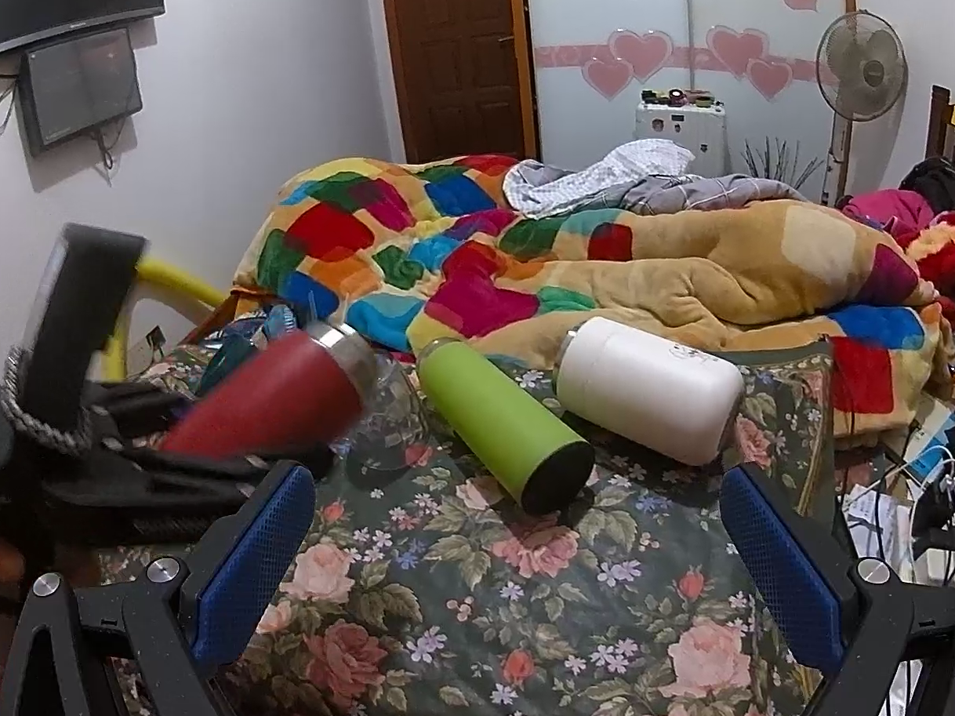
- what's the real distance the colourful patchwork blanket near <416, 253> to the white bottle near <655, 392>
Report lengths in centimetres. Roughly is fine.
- about 73 centimetres
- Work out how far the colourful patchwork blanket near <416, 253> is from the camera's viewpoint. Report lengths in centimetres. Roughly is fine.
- about 97 centimetres
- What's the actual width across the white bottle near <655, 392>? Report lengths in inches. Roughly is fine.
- about 3 inches
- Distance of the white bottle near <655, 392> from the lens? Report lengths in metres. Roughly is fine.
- about 0.34 metres
